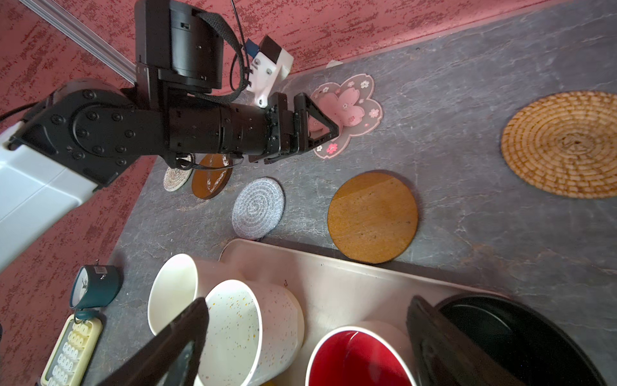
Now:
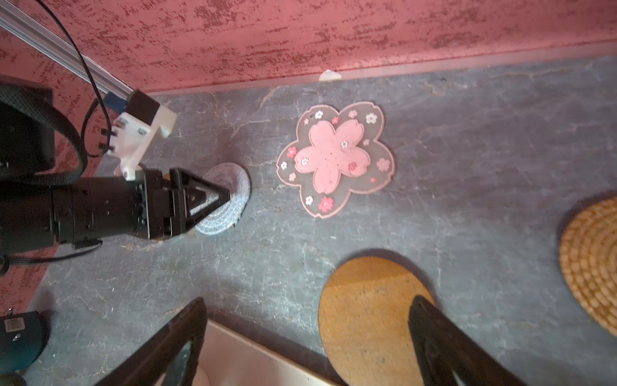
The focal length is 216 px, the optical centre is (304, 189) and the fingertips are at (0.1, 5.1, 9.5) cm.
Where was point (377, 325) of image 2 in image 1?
[370, 216]
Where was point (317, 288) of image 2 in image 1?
[326, 205]
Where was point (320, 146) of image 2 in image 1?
[327, 110]
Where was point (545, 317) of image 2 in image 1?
[493, 189]
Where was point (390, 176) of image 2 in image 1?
[379, 120]
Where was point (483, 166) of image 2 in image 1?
[447, 100]
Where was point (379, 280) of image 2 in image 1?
[371, 186]
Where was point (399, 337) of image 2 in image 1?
[386, 220]
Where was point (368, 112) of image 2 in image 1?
[362, 81]
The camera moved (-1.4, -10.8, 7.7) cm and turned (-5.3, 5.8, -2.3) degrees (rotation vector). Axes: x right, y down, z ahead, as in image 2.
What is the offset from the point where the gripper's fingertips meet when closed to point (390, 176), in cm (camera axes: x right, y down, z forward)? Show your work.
Match in image 1: (379, 120)
Lens distortion: small, but non-square pixels can throw off triangulation
Estimated depth ≈ 24.5 cm
Right of the camera ≈ 9.8 cm
Down from the camera ≈ -1.3 cm
From the fingertips = (right, down, depth) − fingertips = (9.8, -1.3, 24.5) − (0.1, 5.1, 9.5) = (9.7, -6.4, 15.0) cm
Is that point where the fingertips would close? no
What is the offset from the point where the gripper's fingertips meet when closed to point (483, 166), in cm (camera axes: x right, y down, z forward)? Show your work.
Match in image 1: (447, 100)
Lens distortion: small, but non-square pixels can throw off triangulation
Estimated depth ≈ 21.7 cm
Right of the camera ≈ 18.1 cm
Down from the camera ≈ -2.1 cm
From the fingertips = (right, down, depth) − fingertips = (18.1, -2.1, 21.7) − (0.1, 5.1, 9.5) = (18.0, -7.2, 12.2) cm
Is that point where the fingertips would close? no
